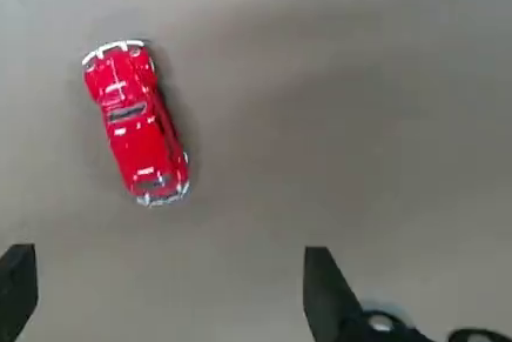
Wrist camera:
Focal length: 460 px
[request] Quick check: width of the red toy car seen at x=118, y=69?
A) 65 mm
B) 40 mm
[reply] B) 40 mm
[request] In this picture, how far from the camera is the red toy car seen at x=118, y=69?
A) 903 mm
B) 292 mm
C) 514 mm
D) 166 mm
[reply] B) 292 mm
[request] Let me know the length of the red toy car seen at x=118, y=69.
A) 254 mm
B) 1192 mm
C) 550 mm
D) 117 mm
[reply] D) 117 mm
